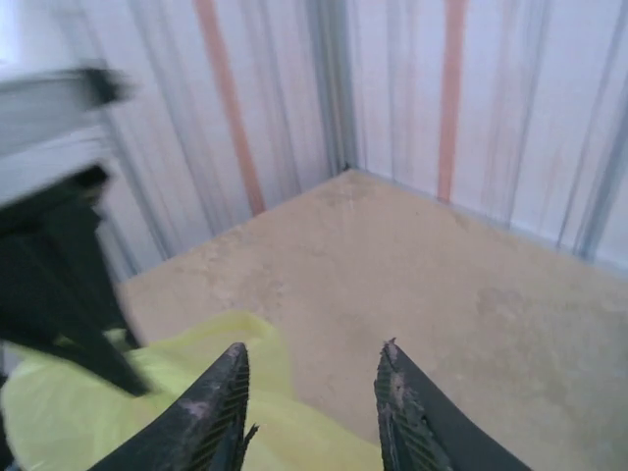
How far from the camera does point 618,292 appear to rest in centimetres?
51.5

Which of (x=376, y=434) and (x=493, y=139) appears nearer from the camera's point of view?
(x=376, y=434)

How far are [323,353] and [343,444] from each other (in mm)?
122

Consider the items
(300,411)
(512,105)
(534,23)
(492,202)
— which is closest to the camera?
(300,411)

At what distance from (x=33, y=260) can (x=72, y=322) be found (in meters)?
0.026

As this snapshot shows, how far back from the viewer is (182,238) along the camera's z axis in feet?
2.700

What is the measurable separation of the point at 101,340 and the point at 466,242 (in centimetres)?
60.7

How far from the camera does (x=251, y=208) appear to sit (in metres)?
0.899

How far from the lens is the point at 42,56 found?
1.887 ft

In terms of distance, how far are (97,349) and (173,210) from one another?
2.230ft

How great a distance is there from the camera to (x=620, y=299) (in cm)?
50.5

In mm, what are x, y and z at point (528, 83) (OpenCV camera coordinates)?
(319, -219, 563)

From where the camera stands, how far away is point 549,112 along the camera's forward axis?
0.558 meters

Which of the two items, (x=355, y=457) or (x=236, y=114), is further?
(x=236, y=114)

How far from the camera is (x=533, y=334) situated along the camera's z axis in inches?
18.94

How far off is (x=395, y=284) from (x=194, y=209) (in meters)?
0.456

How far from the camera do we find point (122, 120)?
2.202ft

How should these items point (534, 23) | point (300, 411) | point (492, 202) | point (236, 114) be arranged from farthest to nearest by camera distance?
point (236, 114) > point (492, 202) > point (534, 23) > point (300, 411)

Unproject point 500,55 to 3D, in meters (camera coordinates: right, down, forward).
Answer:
(0.285, -0.268, 0.578)

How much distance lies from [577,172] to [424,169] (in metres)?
0.289

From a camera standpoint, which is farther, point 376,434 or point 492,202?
point 492,202

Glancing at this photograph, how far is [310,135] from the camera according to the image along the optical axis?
920 mm

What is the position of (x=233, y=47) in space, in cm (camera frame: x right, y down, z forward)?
(-15.0, -35.4, 73.4)
